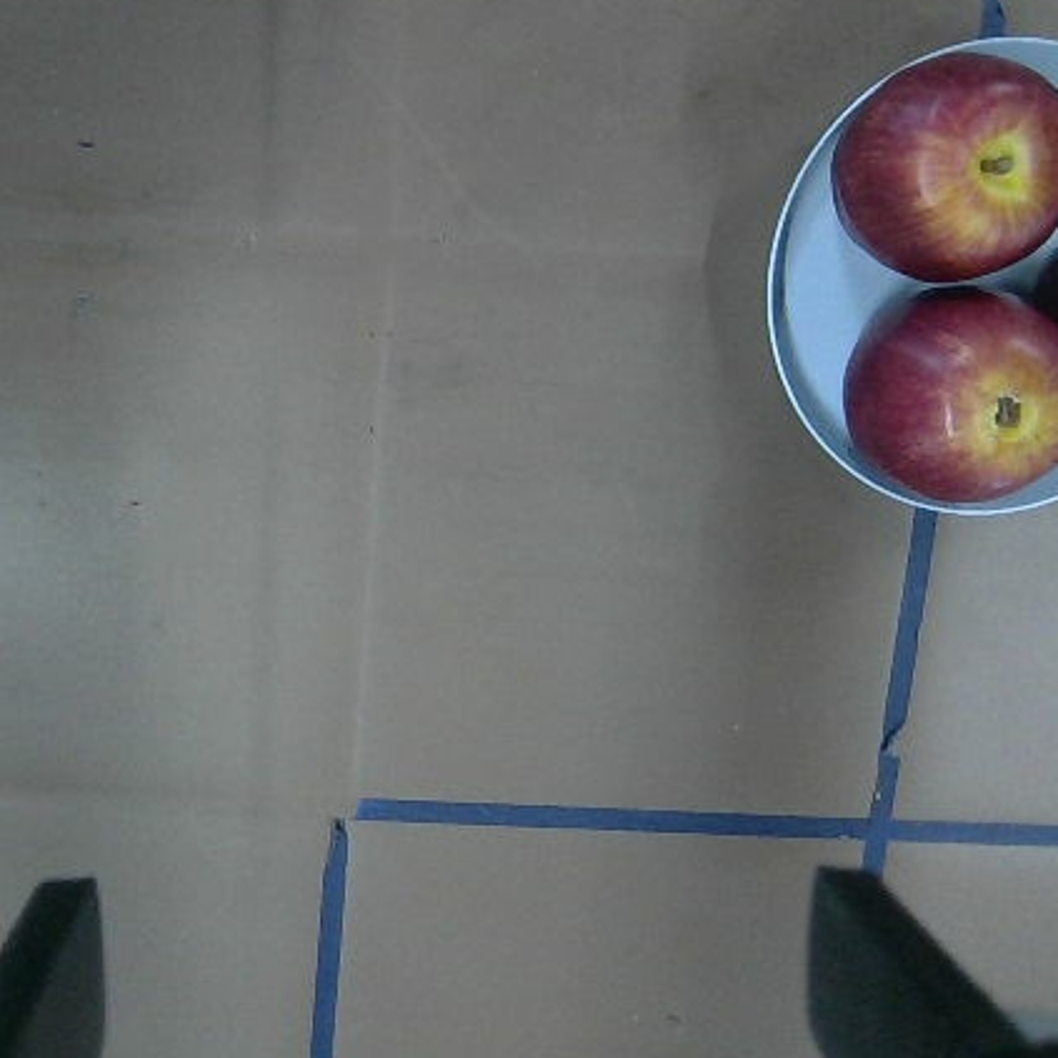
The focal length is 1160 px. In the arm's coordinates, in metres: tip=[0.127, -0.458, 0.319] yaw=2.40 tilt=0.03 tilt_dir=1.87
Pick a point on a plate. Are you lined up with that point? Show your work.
Plate: at (826, 283)
Where the gripper would land: (374, 541)
Gap right in the picture: about 0.181 m
Gap up in the picture: about 0.102 m
Picture right, in the arm's axes = (cos(yaw), sin(yaw)) = (cos(2.40), sin(2.40)) = (-0.737, 0.675)
Picture up, in the arm's axes = (-sin(yaw), cos(yaw)) = (-0.675, -0.737)
Move = gap right * picture right + gap up * picture up = 0.181 * (-0.737, 0.675) + 0.102 * (-0.675, -0.737) = (-0.202, 0.047) m
Target = tip + move = (0.127, -0.458) + (-0.202, 0.047) = (-0.075, -0.411) m
Length of the move = sqrt((-0.202)^2 + 0.047^2) = 0.207 m
Lined up (within 0.02 m)? 0.207 >= 0.02, so no
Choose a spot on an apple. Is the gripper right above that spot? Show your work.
Apple: at (954, 168)
Where the gripper would land: (374, 541)
Gap right in the picture: about 0.196 m
Gap up in the picture: about 0.136 m
Picture right, in the arm's axes = (cos(yaw), sin(yaw)) = (cos(2.40), sin(2.40)) = (-0.737, 0.675)
Picture up, in the arm's axes = (-sin(yaw), cos(yaw)) = (-0.675, -0.737)
Move = gap right * picture right + gap up * picture up = 0.196 * (-0.737, 0.675) + 0.136 * (-0.675, -0.737) = (-0.236, 0.032) m
Target = tip + move = (0.127, -0.458) + (-0.236, 0.032) = (-0.109, -0.426) m
Length of the move = sqrt((-0.236)^2 + 0.032^2) = 0.238 m
Lined up (within 0.02 m)? 0.238 >= 0.02, so no
